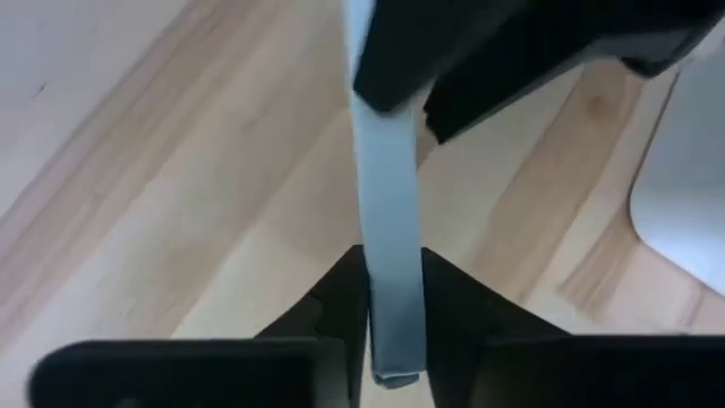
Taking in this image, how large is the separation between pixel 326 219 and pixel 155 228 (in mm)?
68

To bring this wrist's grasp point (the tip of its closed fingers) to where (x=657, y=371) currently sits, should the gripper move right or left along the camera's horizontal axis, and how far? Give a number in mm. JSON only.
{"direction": "right", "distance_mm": 18}

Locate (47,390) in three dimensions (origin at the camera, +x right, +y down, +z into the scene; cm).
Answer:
(-2.9, 1.7, 3.3)

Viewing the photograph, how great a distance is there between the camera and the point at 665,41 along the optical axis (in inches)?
4.29

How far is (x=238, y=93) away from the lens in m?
0.155

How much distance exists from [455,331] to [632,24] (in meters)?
0.093

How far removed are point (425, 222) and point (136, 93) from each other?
133 mm

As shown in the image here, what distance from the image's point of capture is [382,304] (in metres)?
0.084

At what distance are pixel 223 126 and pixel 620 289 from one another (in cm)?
21.8

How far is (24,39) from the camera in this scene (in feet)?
0.449

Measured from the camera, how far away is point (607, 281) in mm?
197

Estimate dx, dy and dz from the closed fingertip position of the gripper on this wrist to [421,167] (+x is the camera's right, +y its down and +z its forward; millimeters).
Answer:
(18, -36, 65)

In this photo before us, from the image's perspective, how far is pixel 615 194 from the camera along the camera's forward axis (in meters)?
0.201

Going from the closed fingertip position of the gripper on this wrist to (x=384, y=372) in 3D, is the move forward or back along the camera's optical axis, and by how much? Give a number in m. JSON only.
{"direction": "back", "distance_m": 0.025}

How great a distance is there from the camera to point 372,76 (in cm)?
7.4

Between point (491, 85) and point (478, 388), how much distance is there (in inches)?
3.12

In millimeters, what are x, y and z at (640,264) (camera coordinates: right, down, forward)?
(155, 33, 203)

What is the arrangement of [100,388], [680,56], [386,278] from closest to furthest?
[100,388] < [386,278] < [680,56]

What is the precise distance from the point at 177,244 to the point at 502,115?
162 millimetres

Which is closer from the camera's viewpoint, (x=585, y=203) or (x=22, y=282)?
(x=22, y=282)

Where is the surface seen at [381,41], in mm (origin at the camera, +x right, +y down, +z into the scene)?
(4, -31, 69)

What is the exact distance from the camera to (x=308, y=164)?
0.527ft

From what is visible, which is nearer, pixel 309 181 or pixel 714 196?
pixel 309 181

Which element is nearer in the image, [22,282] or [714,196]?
[22,282]

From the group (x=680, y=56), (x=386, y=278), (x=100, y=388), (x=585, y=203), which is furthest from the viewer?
(x=585, y=203)

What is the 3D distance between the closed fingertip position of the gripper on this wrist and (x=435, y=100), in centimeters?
5.2

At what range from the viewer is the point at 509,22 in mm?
103
